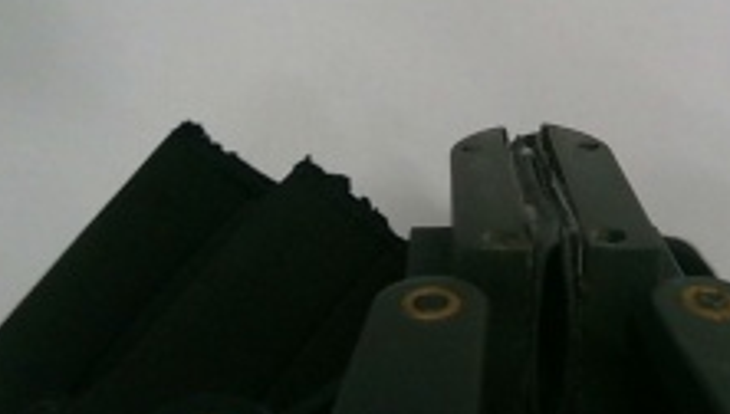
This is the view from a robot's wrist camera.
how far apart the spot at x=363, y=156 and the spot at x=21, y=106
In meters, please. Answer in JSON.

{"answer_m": 0.088}

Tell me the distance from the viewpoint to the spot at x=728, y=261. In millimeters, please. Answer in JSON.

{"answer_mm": 144}

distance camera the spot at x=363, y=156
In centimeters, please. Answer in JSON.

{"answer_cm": 16.8}

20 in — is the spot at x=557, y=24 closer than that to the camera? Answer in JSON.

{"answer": true}

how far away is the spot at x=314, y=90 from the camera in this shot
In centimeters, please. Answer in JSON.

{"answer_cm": 17.7}

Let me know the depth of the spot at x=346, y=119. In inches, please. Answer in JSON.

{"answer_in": 6.8}

